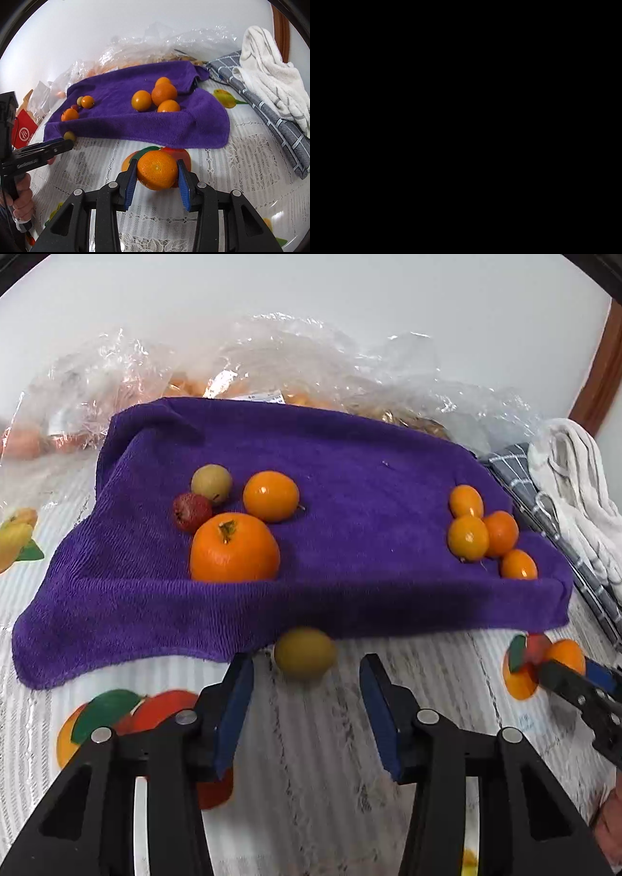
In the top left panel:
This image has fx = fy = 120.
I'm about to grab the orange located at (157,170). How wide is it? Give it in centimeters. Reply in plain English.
Roughly 3.6 centimeters.
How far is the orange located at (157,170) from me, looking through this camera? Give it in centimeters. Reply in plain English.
Depth: 9.7 centimeters.
